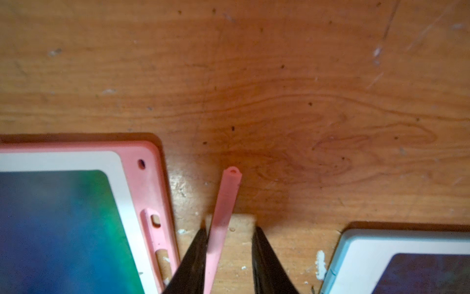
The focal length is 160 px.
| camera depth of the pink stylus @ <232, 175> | 8 centimeters. |
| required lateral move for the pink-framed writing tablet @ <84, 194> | Left. |
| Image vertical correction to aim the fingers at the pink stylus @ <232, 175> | Up. |
